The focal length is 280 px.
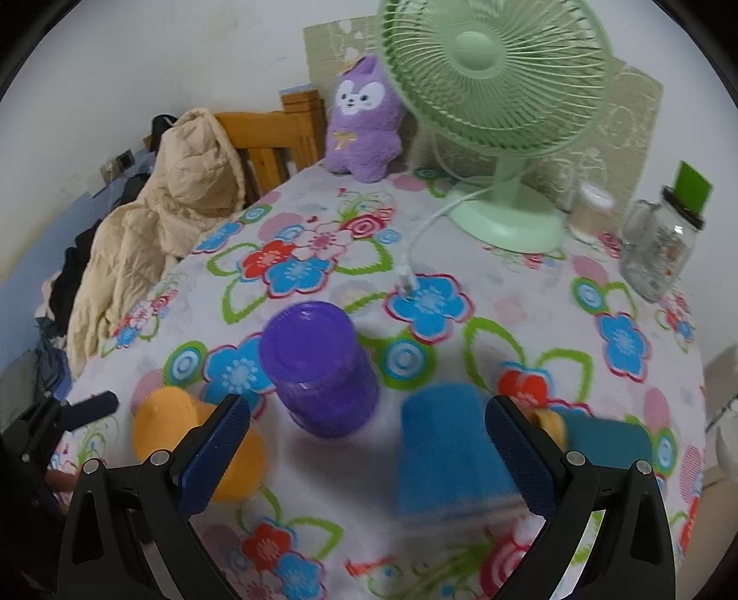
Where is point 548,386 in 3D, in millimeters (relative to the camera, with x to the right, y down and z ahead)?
(148, 57, 192)

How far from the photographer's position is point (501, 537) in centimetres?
12.8

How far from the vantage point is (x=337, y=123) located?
362 mm

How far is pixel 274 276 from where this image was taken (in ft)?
0.95

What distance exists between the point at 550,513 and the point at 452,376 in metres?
0.15

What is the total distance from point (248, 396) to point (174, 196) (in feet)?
1.85

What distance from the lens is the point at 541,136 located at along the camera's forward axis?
6.77 inches

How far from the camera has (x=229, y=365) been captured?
22.6 centimetres

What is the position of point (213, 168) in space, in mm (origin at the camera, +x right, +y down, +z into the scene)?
(-361, -347, 531)

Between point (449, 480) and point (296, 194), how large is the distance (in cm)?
42.1

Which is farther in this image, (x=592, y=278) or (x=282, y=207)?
(x=282, y=207)

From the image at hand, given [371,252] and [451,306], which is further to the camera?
[371,252]

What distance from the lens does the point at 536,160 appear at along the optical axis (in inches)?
12.90

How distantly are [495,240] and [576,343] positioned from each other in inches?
5.87

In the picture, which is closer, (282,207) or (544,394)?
(544,394)

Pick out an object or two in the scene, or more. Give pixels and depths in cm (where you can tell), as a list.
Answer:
- blue cup [452,453]: 11.8 cm
- glass jar [660,249]

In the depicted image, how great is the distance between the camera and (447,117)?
20.7 cm

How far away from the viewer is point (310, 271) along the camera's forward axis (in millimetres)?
290
